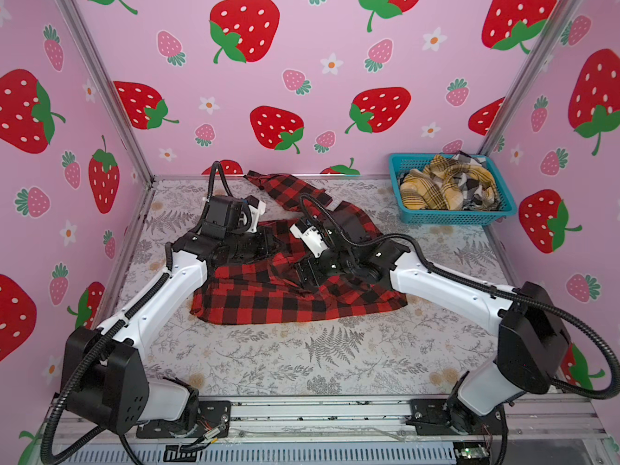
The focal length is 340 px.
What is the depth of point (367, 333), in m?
0.882
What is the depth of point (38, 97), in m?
0.730
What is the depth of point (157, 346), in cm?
86.1
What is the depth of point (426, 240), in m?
1.064
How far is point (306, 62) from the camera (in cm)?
95.3
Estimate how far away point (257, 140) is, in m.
1.156
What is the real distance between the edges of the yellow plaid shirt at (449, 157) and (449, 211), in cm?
21.5
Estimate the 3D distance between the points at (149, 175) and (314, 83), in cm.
68.5
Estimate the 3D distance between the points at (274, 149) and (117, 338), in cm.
85.5
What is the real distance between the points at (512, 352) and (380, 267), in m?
0.216
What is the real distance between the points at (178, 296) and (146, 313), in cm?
6.2
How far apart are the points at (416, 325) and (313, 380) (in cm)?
31.0
